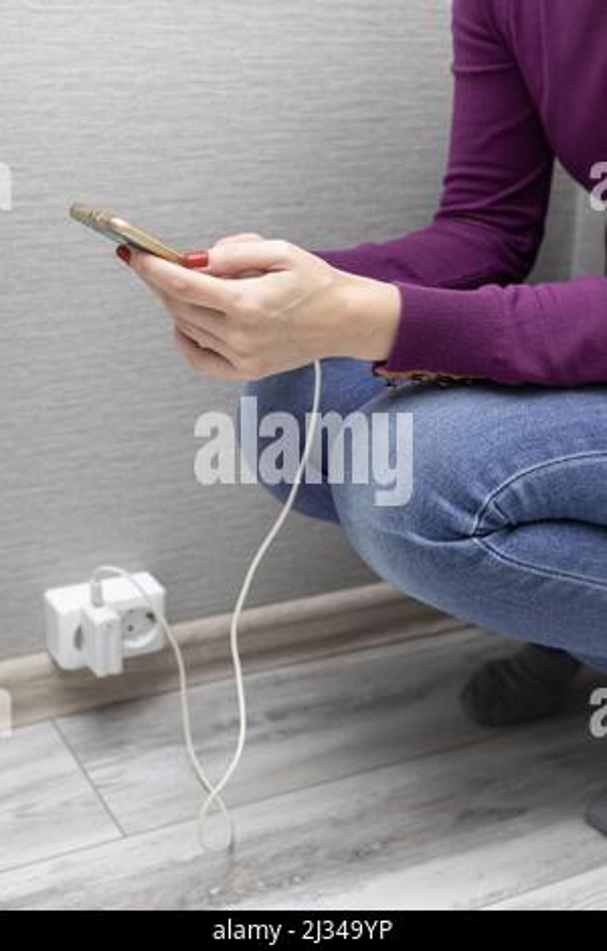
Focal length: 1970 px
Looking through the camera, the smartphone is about 1.6 meters away.
